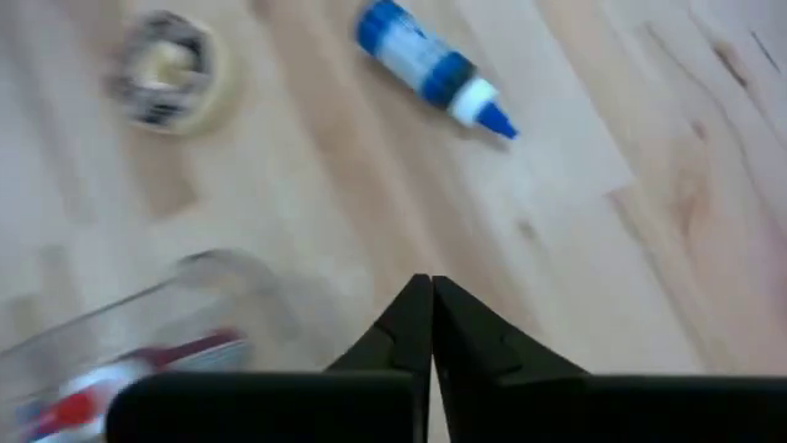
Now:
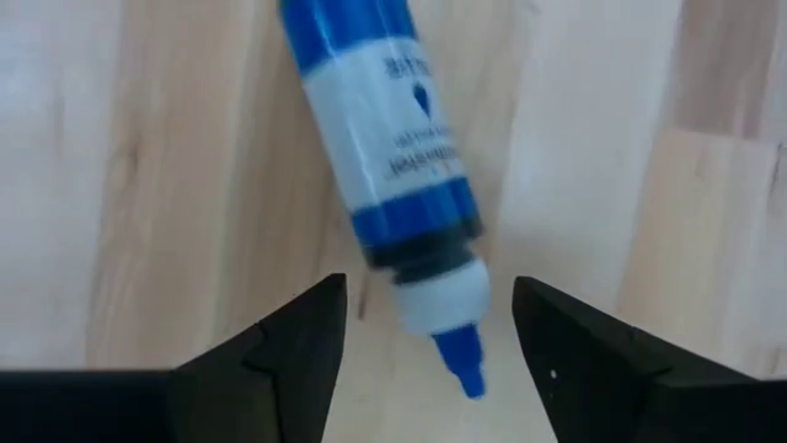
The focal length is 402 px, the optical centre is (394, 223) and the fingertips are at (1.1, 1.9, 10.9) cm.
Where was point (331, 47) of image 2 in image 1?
[378, 33]
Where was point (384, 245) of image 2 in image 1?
[438, 87]
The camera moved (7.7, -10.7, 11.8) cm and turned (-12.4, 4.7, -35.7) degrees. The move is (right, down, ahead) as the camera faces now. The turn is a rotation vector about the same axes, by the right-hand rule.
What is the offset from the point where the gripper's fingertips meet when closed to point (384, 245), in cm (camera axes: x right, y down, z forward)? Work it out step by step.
Match in image 1: (438, 87)
Lens distortion: small
With the camera's turn undone = (438, 87) rotated by (12.4, -4.7, 35.7) degrees = (513, 37)
Disparity in y = 37 − 245 = -208 px
Pixels from centre = 37 − 223 = -186 px
Depth = (focal length × move down − pixels from centre × move ahead) ÷ disparity = (402 × (-10.7) − (-186) × 11.8) ÷ (-208) = (-4301.4 − (-2194.8)) ÷ (-208) = -2106.6 ÷ (-208) = 10.1 cm
Right of the camera = (x − centre x) × depth ÷ focal length = (384 − 394) × 10.1 ÷ 402 = -0.3 cm
Down from the camera = (y − centre y) × depth ÷ focal length = (245 − 223) × 10.1 ÷ 402 = 0.6 cm
Offset = (right, down, depth) − fingertips = (-0.3, 0.6, 10.1) − (1.1, 1.9, 10.9) = (-1.4, -1.3, -0.8) cm
Between the fingers? maybe
